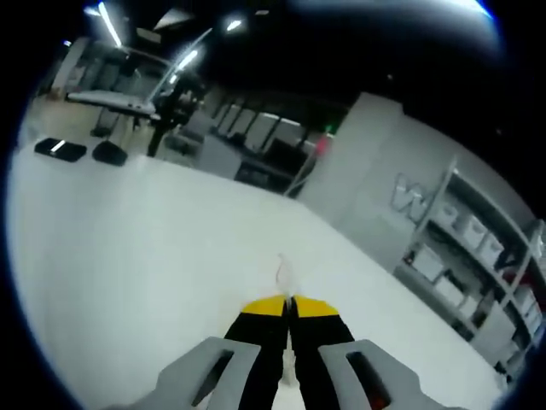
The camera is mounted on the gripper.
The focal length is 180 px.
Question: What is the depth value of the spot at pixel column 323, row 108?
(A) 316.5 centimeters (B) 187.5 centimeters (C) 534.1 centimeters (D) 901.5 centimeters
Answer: (A) 316.5 centimeters

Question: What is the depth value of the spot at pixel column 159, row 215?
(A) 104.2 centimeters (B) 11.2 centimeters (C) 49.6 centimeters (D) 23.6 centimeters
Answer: (D) 23.6 centimeters

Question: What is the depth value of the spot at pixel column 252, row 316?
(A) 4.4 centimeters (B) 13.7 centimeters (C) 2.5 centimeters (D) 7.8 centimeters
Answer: (D) 7.8 centimeters

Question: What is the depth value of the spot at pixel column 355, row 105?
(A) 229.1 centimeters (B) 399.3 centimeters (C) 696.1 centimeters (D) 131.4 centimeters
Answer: (A) 229.1 centimeters

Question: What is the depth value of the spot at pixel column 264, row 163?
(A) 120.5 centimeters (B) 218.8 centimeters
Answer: (B) 218.8 centimeters

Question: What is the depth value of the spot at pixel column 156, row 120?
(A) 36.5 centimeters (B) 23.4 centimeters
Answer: (A) 36.5 centimeters

